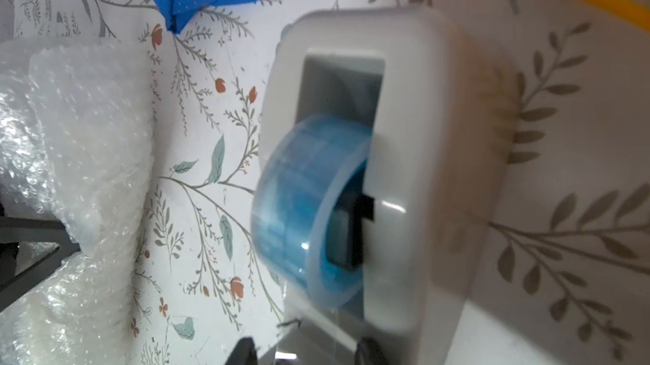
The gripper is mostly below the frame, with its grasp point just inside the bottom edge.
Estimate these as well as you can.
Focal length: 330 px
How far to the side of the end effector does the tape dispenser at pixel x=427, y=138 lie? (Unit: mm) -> About 23 mm right.
